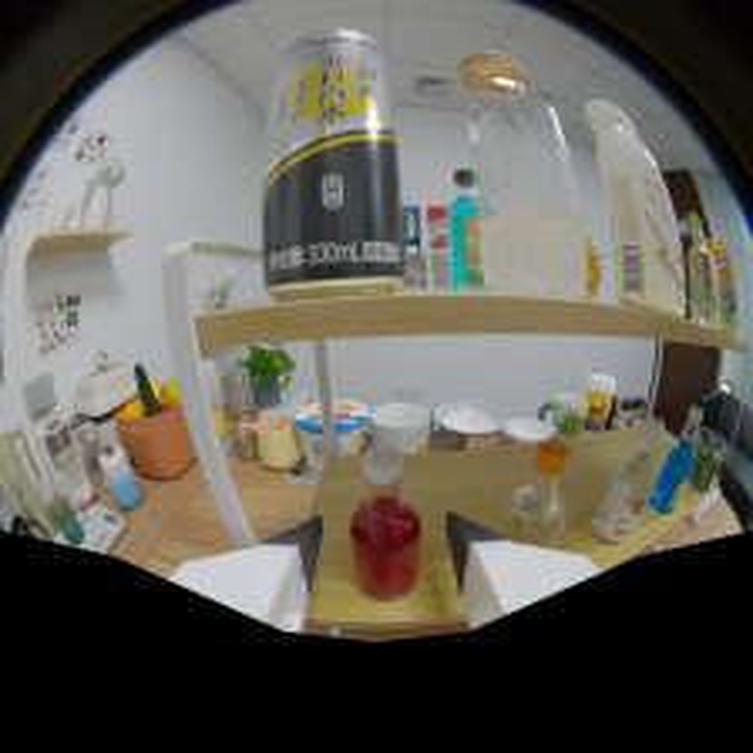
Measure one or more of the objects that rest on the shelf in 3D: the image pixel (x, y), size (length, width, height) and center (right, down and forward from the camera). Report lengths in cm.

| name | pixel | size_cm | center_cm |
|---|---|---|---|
| red liquid bottle | [384, 532] | [3.3, 1.7, 10.5] | [0.5, 8.4, 12.9] |

